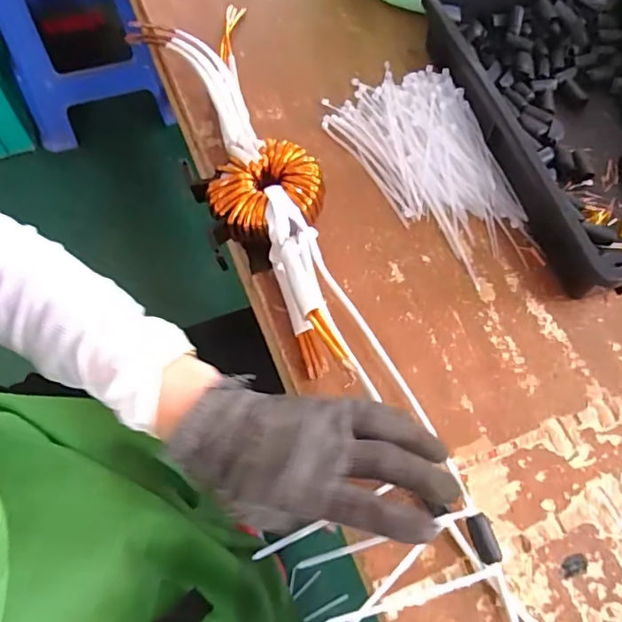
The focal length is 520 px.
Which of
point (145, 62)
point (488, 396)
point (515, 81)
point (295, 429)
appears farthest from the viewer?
point (145, 62)

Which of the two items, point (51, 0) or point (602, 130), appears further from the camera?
point (51, 0)

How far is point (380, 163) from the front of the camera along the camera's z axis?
0.496 metres

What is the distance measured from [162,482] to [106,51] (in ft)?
4.720

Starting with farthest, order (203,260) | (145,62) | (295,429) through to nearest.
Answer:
1. (203,260)
2. (145,62)
3. (295,429)

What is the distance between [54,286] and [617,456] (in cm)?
41.3

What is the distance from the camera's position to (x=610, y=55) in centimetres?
57.2

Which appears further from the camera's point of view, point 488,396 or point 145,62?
point 145,62

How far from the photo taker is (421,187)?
47.1 centimetres

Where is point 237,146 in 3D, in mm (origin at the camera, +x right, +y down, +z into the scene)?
(-60, -138, 439)

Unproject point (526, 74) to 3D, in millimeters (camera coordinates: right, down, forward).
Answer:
(224, -245, 531)

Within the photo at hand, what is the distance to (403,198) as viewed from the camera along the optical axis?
1.555 ft

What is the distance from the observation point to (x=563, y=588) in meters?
0.337

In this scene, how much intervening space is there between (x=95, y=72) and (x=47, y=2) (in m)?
0.518

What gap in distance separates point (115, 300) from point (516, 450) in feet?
0.997

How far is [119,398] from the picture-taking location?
32.1 cm

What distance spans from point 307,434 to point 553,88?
1.547 ft

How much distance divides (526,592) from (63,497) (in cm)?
33.7

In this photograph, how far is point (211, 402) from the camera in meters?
0.319

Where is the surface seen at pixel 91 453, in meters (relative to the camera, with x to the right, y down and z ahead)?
(-0.184, 0.120, 0.450)

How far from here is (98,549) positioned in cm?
40.7

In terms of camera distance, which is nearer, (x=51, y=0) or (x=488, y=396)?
(x=488, y=396)

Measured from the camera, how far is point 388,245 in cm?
46.1
